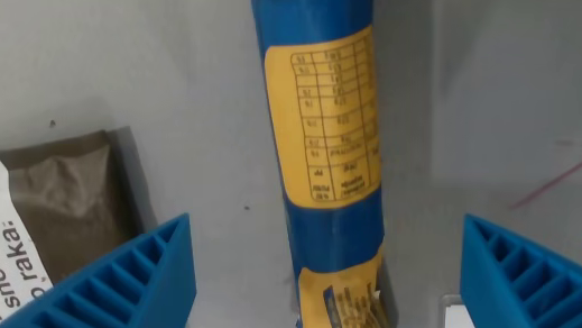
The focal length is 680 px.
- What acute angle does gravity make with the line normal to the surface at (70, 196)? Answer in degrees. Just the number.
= 7
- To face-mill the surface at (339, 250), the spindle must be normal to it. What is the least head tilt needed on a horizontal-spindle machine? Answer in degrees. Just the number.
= 81
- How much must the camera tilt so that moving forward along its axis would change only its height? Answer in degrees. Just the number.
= 19
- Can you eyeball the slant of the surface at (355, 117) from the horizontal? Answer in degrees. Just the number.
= 32
